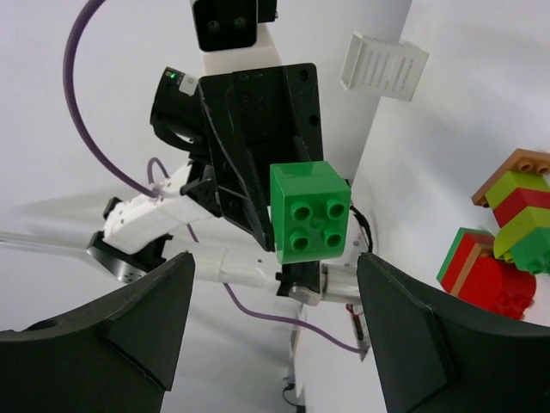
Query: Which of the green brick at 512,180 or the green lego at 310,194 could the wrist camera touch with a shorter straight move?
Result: the green lego
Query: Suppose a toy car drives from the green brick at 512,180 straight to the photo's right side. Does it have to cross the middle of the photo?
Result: no
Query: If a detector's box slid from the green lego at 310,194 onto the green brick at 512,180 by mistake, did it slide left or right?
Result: right
